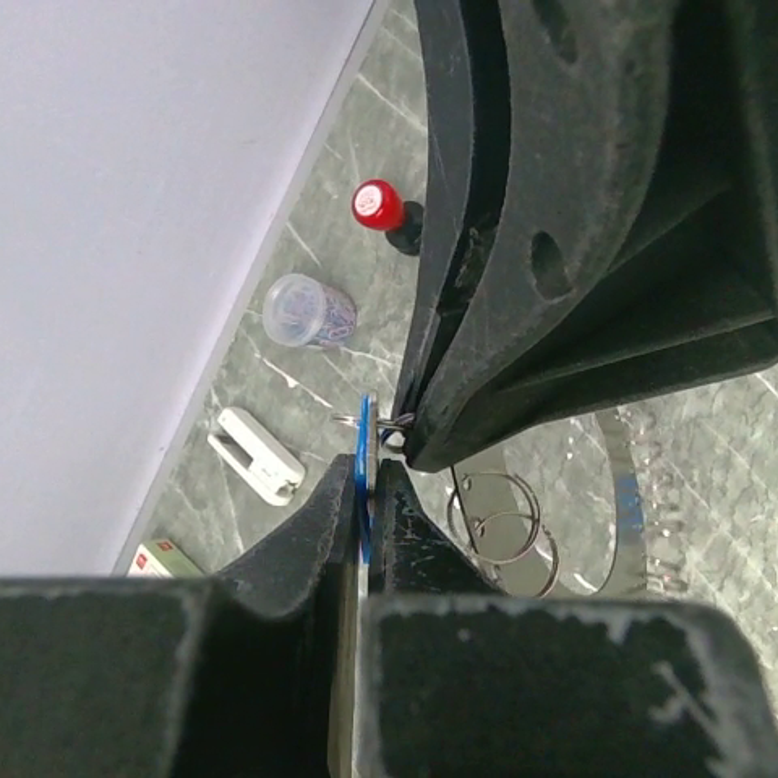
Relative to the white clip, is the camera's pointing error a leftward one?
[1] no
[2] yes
[1] no

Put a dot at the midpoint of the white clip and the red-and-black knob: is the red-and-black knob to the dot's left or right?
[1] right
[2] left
[1] right

